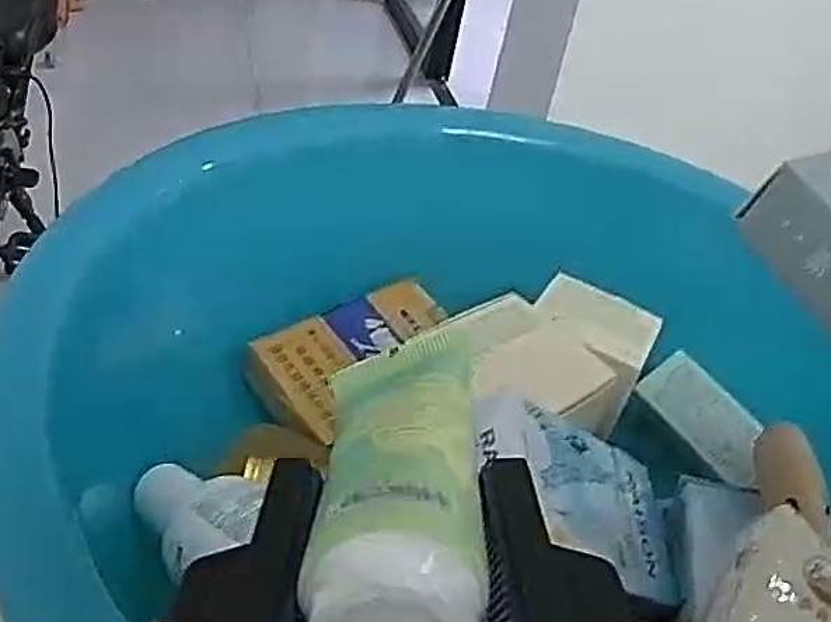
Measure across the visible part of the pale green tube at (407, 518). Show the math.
Real size ≈ 2.0 cm
Edge pixels: (317, 515), (481, 522)
Size in pixels = √((481 − 317)² + (522 − 515)²) = 164 px
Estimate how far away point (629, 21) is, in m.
1.476
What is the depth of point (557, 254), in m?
0.389
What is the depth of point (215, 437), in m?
0.306
